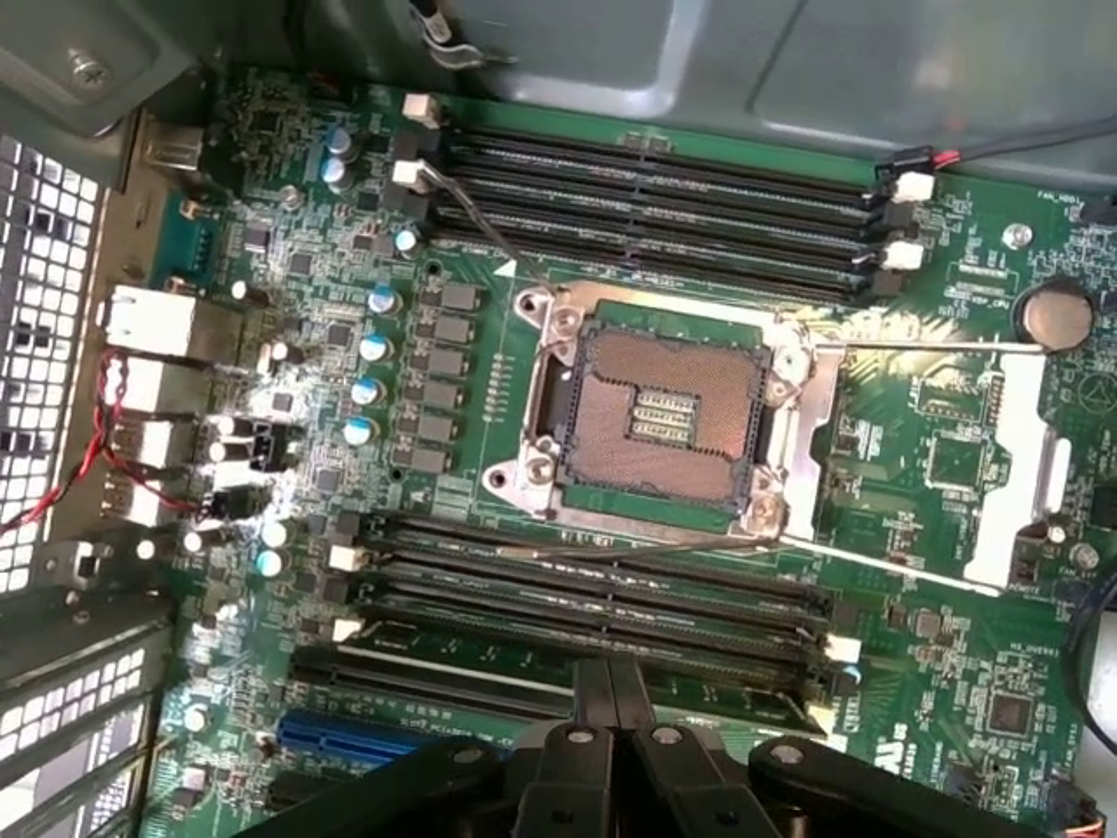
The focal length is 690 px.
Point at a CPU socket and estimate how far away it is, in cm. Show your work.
Pixel: (637, 411)
Endpoints: (528, 395), (809, 441)
Span in the image = √((809 - 528)² + (441 - 395)²) = 285 px
True span ≈ 8.5 cm
Distance = focal length · true span / span in the image = 690 · 8.5 / 285 = 20.6 cm
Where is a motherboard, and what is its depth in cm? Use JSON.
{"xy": [751, 419], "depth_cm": 21.2}
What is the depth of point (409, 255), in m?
0.22
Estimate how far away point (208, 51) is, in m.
0.18
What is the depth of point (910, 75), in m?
0.17
